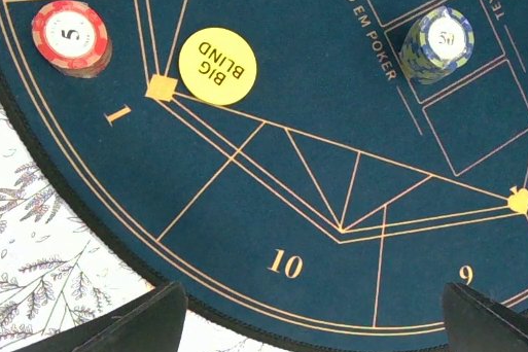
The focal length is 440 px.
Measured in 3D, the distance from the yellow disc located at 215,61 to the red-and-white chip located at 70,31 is 86 millimeters.
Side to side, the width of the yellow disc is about 51 millimeters.
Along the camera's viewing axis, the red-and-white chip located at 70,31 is 260 millimeters out.
